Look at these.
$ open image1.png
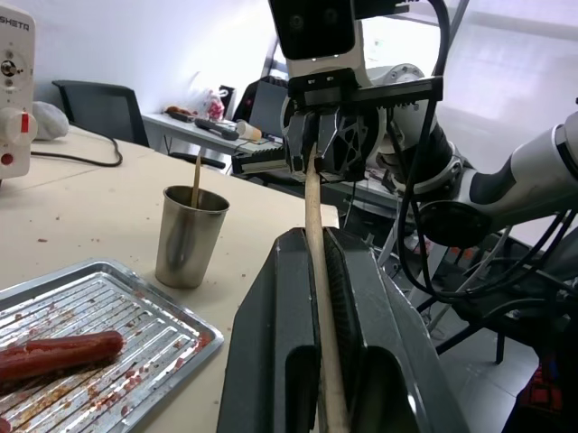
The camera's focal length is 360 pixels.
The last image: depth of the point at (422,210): 36.8cm
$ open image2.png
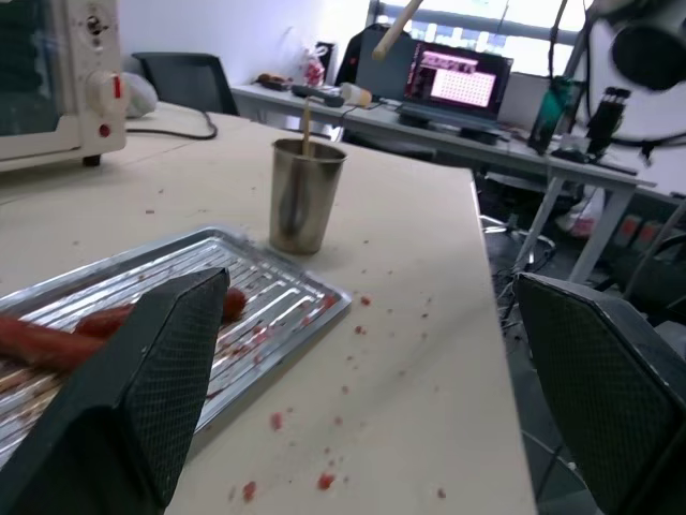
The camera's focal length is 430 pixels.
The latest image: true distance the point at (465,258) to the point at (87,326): 33.7cm
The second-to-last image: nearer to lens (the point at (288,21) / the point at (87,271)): The point at (288,21)
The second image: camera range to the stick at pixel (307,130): 37.8cm
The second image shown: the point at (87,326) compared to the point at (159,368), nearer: The point at (159,368)
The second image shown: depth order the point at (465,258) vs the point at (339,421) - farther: The point at (465,258)
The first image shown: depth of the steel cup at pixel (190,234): 32.6cm
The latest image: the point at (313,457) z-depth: 19.2cm
